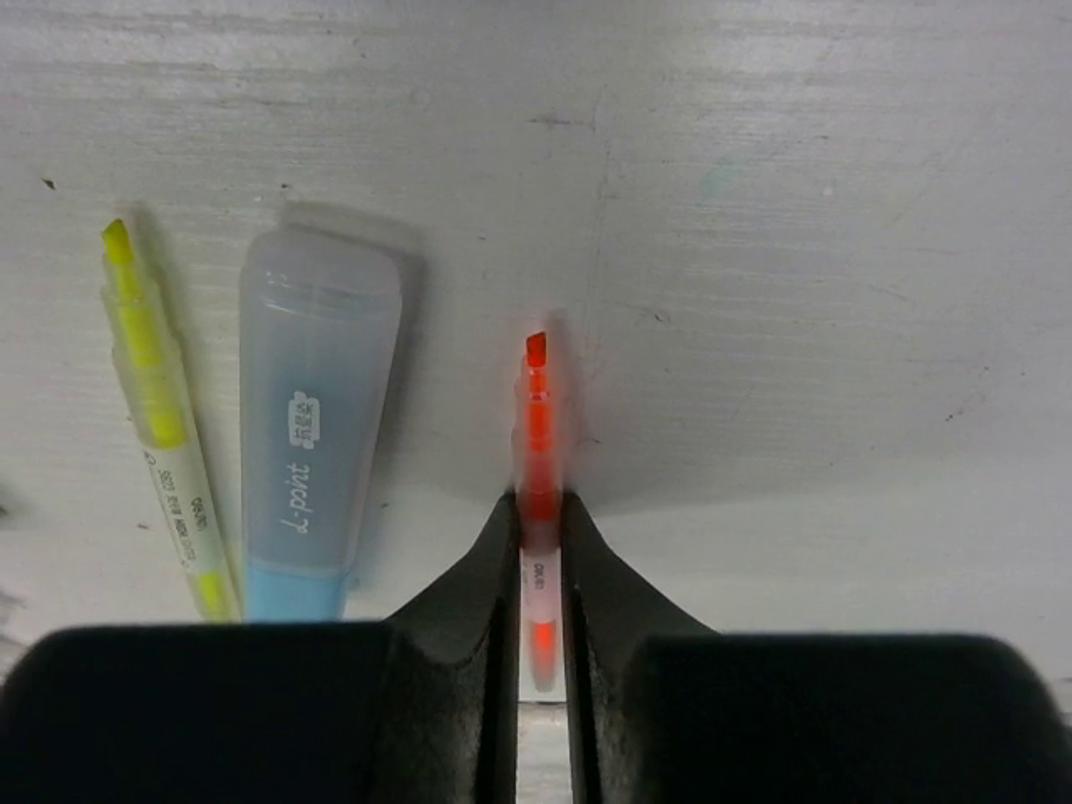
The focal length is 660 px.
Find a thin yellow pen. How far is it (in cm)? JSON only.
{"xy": [159, 419], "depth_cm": 11.9}
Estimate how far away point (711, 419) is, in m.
0.127
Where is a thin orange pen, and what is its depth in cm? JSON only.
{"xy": [536, 427], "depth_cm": 12.2}
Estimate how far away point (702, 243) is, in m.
0.099
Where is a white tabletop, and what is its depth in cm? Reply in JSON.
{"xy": [804, 252], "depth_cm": 10.0}
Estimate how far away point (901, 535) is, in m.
0.157
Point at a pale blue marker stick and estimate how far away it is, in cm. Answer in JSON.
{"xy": [309, 453], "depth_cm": 11.3}
